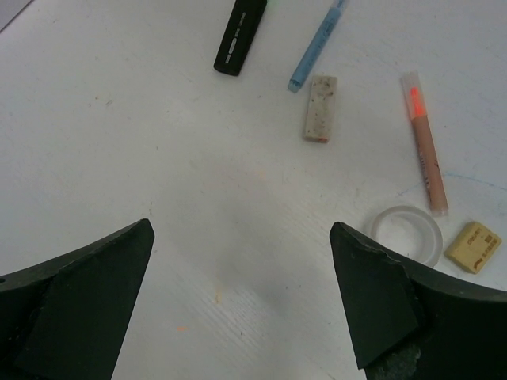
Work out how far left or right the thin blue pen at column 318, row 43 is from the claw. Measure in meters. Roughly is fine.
right: 0.06 meters
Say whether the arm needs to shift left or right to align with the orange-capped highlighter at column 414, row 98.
right
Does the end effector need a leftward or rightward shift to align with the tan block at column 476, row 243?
right
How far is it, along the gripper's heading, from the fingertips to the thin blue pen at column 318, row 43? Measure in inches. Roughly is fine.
7 inches
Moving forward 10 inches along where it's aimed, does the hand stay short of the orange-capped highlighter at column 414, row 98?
no
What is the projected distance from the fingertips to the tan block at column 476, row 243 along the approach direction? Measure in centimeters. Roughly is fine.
3 centimeters
